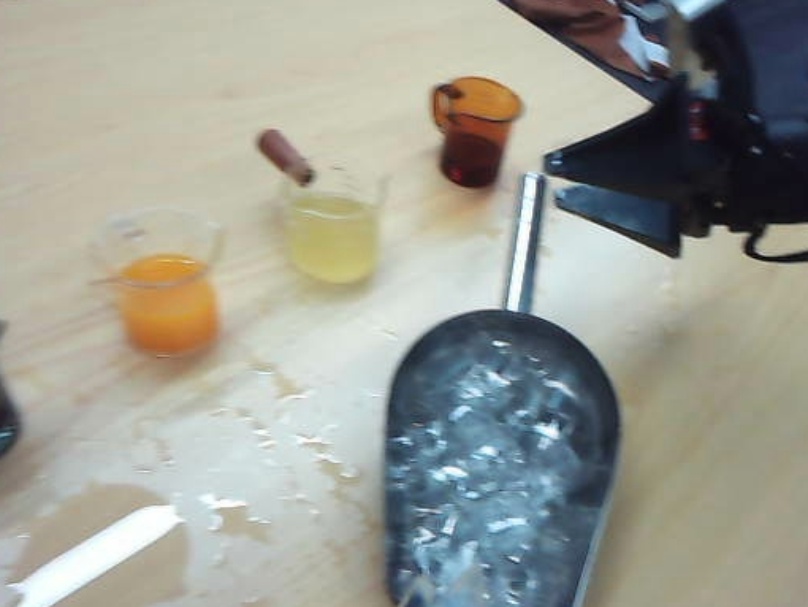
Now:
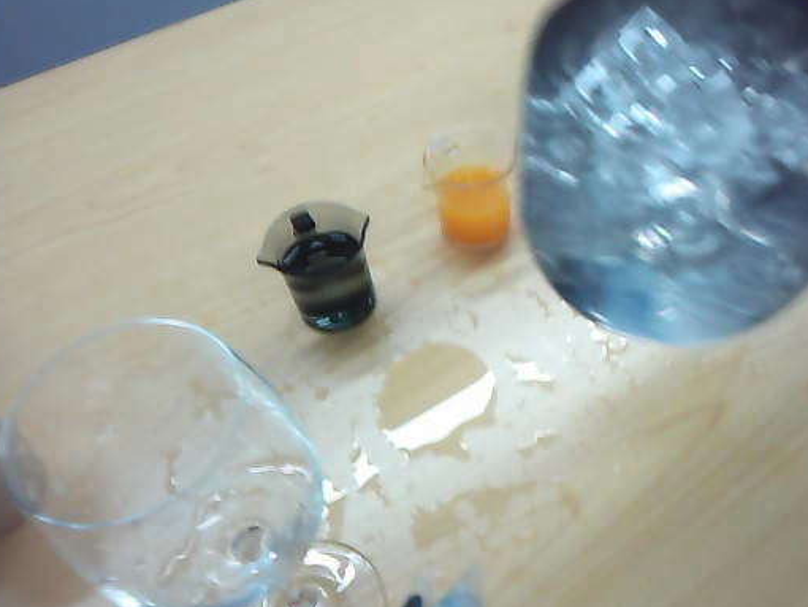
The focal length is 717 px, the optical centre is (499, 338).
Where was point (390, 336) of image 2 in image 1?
[38, 480]
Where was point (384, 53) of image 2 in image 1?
[62, 106]
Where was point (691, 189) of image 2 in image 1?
moved
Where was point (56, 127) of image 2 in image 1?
out of view
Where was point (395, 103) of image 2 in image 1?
[71, 168]
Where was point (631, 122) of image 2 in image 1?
moved
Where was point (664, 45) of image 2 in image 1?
moved
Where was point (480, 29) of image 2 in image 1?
[191, 91]
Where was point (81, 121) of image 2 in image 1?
out of view
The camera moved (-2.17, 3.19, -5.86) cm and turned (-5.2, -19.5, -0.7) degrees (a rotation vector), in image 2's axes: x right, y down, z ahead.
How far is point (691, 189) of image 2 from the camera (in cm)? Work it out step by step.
Match in image 1: it moved, so can't triangulate
Depth by eye ≈ 23.0 cm
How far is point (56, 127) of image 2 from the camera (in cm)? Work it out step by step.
Match in image 1: out of view, so can't triangulate
Depth by eye ≈ 58.5 cm
